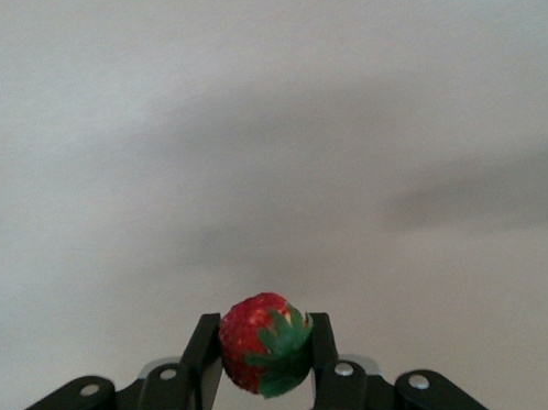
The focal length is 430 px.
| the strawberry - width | 29 mm |
